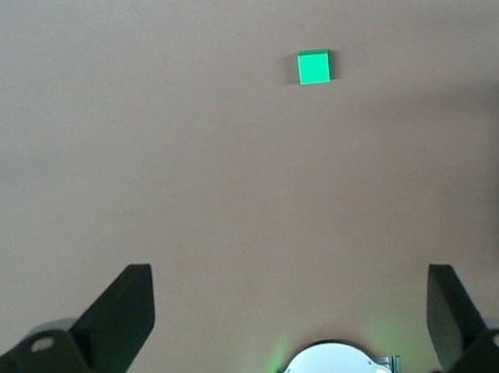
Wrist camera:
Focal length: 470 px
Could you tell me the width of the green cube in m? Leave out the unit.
0.04
